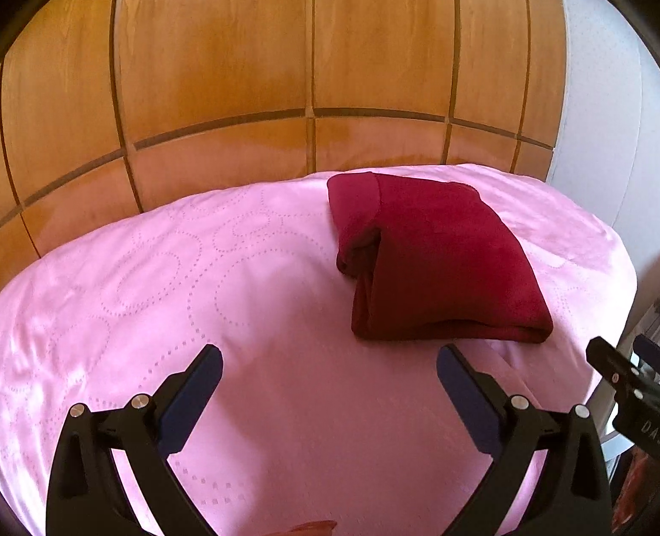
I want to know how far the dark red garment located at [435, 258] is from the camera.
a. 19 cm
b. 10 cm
a
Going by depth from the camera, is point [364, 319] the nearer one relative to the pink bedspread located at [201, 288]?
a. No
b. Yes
b
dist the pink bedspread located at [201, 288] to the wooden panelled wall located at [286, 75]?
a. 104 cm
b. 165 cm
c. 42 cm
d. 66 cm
c
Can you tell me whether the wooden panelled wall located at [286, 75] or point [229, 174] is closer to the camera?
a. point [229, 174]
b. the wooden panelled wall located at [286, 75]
b
